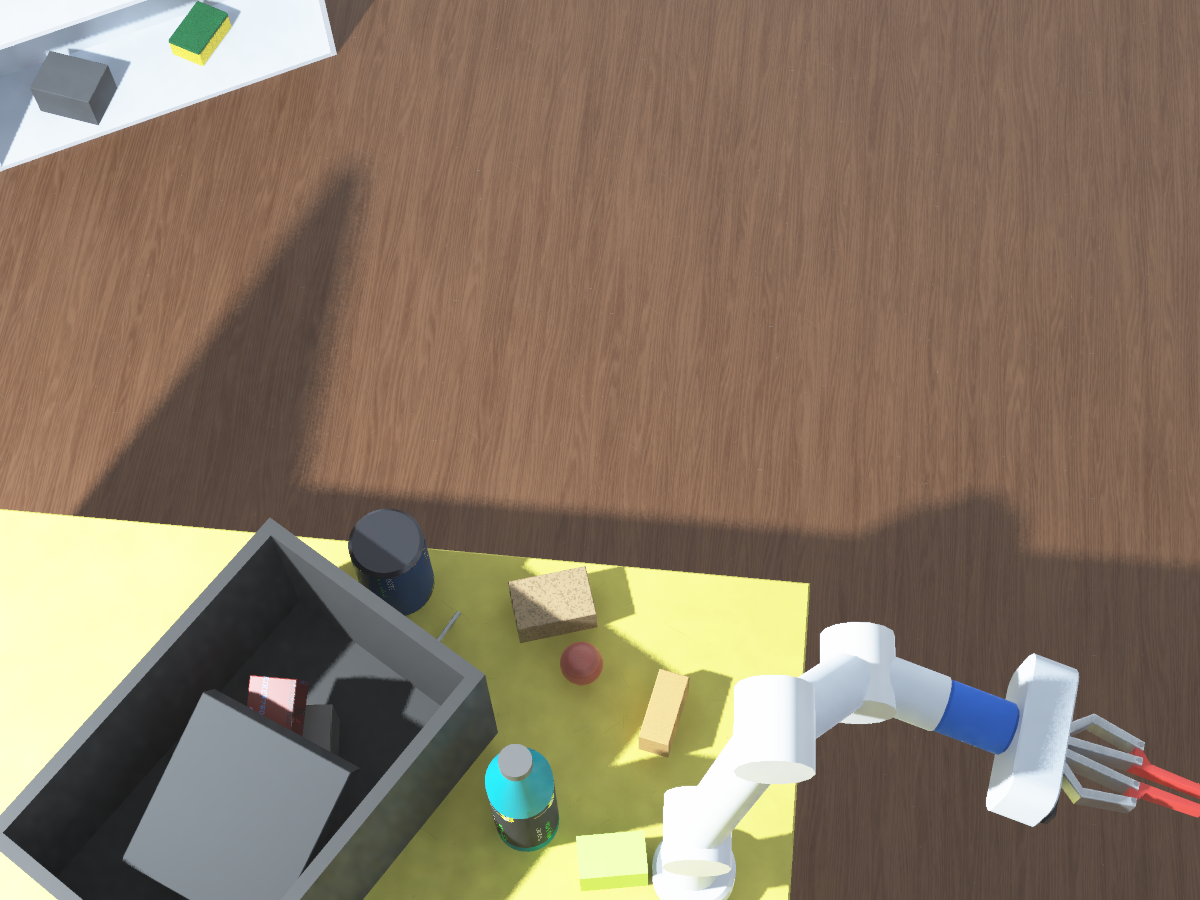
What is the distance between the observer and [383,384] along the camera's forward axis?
283.8cm

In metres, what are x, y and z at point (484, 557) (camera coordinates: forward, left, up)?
(1.971, 0.118, -0.110)

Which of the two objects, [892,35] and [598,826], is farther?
[892,35]

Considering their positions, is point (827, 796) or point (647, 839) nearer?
point (647, 839)

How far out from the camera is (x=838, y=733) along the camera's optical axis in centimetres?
258.8

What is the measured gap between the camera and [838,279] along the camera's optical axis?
290.0cm

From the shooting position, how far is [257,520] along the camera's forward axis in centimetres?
274.5

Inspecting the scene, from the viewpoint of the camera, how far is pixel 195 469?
278.3 centimetres

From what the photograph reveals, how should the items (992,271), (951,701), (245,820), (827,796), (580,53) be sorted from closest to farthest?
(951,701)
(245,820)
(827,796)
(992,271)
(580,53)

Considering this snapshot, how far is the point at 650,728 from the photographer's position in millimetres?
1844

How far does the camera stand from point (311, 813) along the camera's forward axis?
172.7 cm

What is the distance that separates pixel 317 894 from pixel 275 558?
1.086ft

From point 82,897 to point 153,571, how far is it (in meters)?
0.336

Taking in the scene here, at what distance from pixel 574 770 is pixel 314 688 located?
272 mm

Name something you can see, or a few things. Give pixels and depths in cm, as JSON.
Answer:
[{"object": "box", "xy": [553, 604], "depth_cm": 190.5}, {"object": "block", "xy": [612, 860], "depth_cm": 178.1}]

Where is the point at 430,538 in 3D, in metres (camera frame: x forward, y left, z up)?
(2.727, 0.240, -0.125)

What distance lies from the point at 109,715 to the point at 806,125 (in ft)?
5.521

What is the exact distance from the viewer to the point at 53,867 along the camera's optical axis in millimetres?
1812
